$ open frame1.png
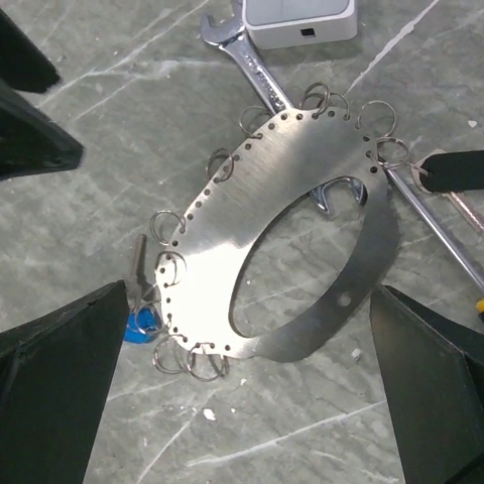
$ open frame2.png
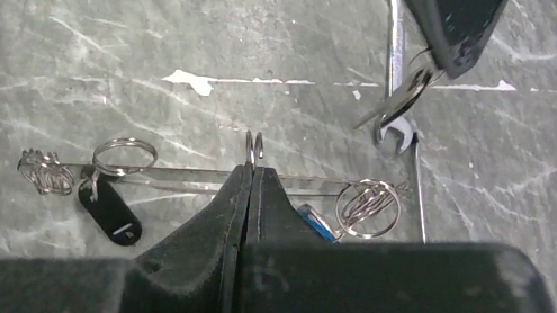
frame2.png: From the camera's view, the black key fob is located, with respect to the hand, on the left.
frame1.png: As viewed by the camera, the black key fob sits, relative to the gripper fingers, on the right.
